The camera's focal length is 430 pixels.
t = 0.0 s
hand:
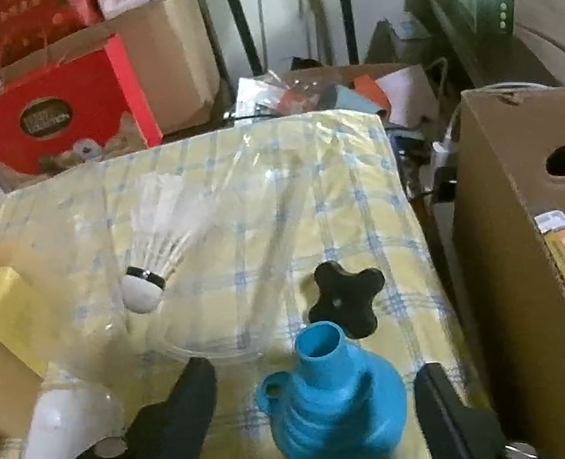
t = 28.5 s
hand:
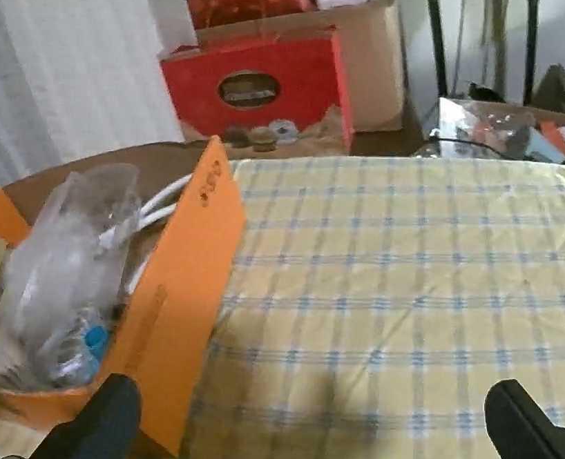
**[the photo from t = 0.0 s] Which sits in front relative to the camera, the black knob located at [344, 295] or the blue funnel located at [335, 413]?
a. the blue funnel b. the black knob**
a

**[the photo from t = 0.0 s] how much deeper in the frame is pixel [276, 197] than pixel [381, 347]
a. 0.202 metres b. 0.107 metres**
b

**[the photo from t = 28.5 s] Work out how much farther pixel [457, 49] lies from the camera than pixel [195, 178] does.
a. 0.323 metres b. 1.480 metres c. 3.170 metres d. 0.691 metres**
d

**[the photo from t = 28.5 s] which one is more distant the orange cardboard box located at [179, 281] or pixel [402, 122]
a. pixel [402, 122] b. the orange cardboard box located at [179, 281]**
a

